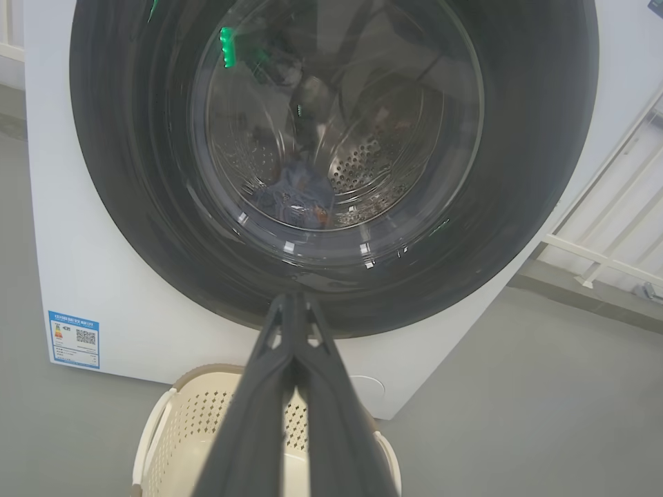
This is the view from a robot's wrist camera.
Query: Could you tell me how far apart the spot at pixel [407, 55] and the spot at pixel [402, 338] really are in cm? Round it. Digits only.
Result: 36
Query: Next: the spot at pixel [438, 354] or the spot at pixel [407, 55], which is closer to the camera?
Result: spot at pixel [407, 55]
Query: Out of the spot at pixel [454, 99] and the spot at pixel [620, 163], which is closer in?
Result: spot at pixel [454, 99]
